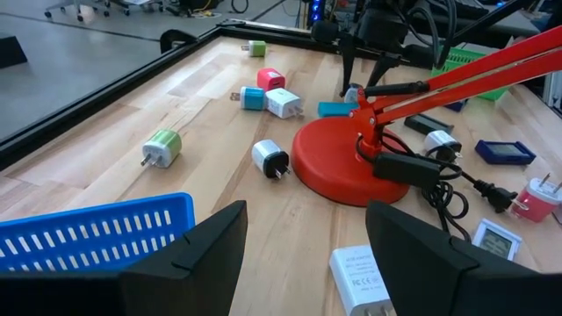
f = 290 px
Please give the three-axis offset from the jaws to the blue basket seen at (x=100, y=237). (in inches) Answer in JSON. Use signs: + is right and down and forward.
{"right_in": -5.7, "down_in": 2.7, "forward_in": 3.1}
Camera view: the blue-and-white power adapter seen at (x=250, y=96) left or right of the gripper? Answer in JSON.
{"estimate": "left"}
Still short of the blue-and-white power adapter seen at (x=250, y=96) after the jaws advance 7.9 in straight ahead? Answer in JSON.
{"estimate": true}
